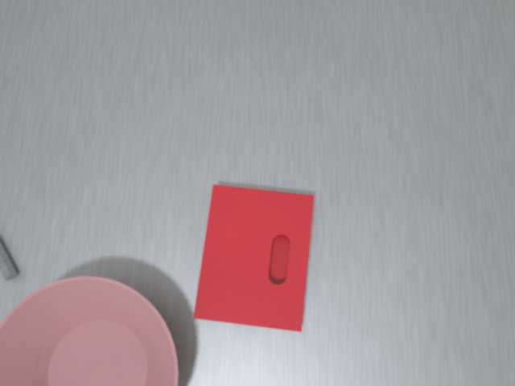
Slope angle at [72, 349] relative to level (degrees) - 0°
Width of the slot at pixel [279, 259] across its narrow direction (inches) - 0.4 in
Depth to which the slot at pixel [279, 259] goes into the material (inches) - 0.4 in
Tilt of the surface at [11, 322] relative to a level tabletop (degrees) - 56°
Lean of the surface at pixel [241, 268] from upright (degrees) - 90°
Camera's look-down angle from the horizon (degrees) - 76°
